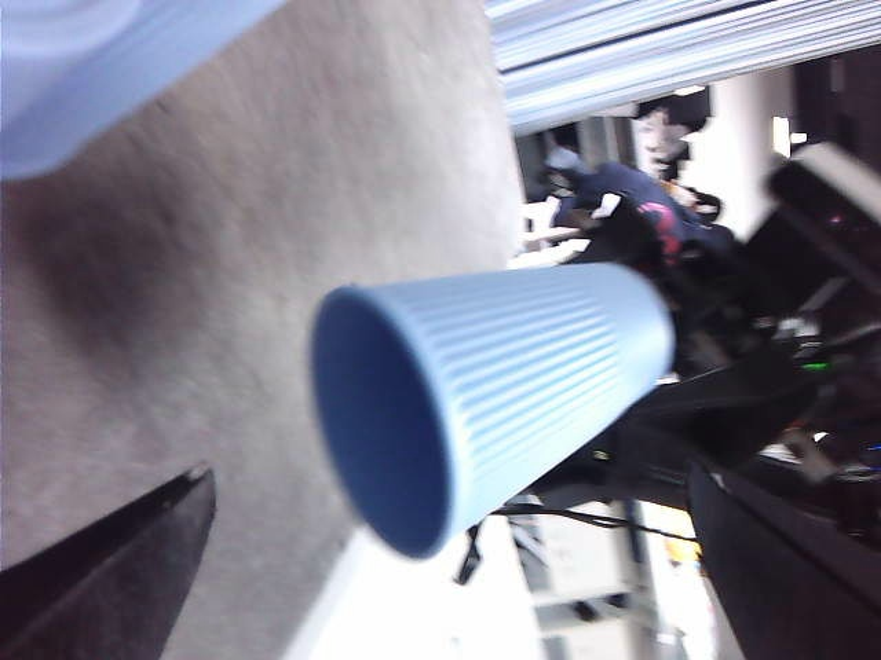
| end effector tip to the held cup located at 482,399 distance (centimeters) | 2.4 |
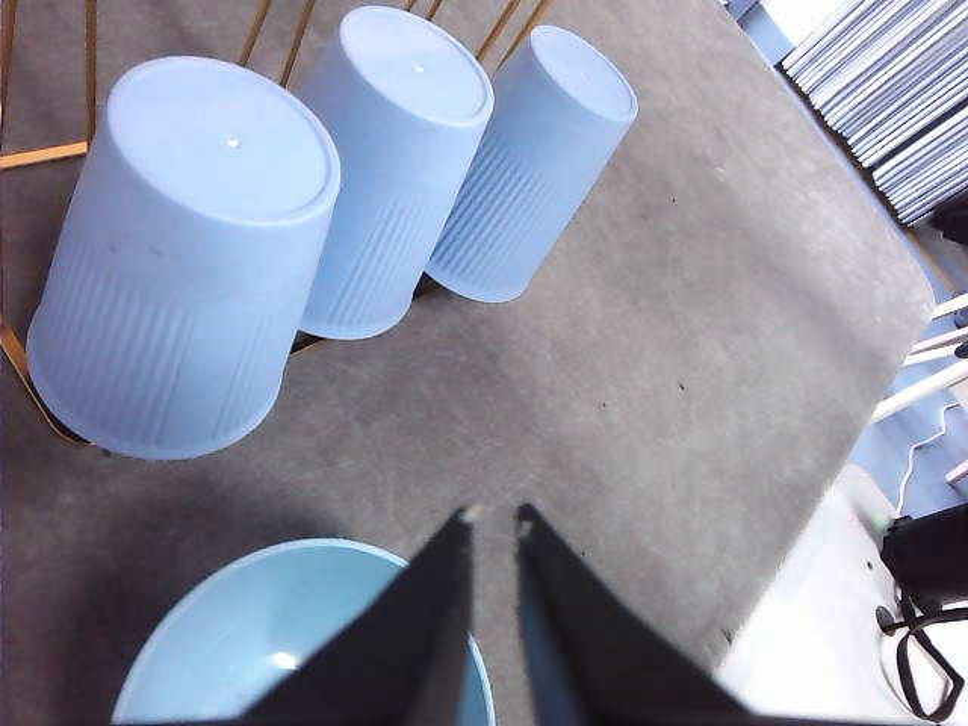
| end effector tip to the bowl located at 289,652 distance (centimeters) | 17.0 |
